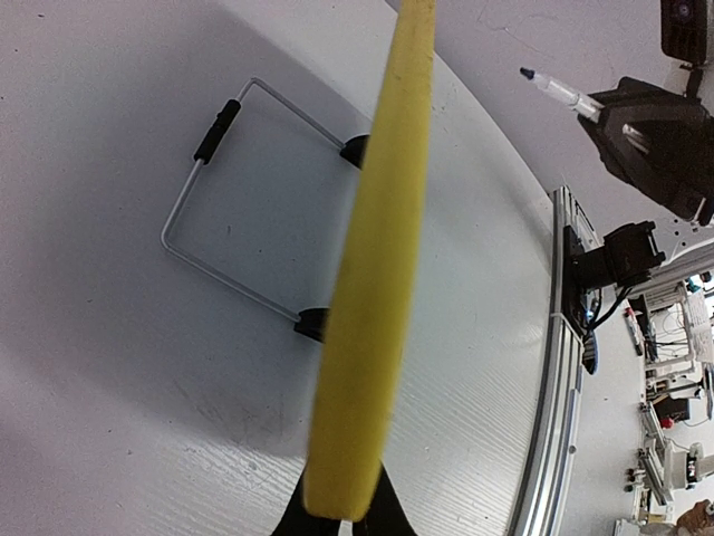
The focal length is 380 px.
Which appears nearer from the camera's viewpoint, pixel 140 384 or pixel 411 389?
pixel 140 384

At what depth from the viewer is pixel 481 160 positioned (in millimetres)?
485

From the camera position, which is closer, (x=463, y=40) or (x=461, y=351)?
(x=461, y=351)

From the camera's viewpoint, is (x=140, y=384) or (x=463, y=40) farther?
(x=463, y=40)

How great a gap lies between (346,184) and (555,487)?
40.9cm

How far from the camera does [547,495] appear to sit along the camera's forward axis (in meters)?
0.332

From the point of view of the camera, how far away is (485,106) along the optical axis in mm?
603

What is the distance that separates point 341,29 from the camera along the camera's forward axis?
0.391 m

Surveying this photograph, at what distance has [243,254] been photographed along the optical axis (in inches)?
9.02

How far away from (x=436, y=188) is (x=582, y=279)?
0.324 m

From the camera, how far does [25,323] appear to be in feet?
0.455

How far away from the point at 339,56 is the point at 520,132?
39.8cm

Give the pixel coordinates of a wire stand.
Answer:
(240,207)

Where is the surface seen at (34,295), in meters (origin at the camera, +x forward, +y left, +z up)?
(0.145, 0.157, -0.017)

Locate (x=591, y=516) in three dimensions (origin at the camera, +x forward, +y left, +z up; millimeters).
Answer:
(401, -369, -385)

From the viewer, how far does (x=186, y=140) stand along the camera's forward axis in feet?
0.747

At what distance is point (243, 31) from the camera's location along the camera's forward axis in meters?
0.293

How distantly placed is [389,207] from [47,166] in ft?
0.689
